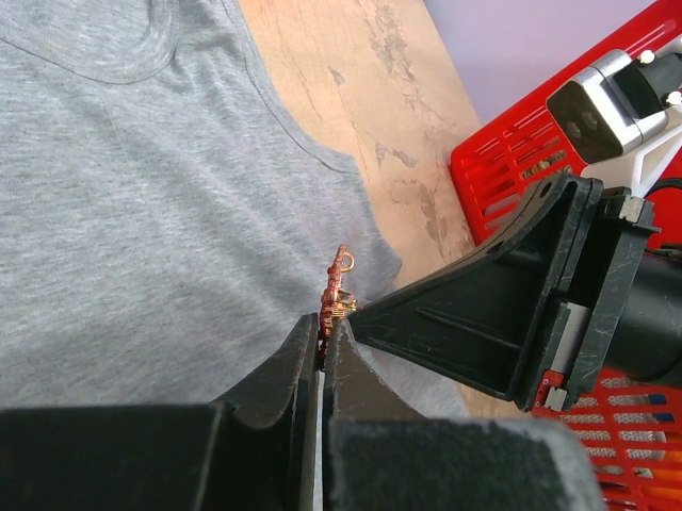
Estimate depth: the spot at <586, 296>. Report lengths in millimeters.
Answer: 170
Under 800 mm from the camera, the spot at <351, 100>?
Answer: Yep.
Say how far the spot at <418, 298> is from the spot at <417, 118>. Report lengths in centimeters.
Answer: 29.4
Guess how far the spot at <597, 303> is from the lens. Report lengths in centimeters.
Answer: 16.0
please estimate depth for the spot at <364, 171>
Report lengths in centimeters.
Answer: 32.3
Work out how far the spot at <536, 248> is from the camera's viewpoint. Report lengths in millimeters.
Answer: 180
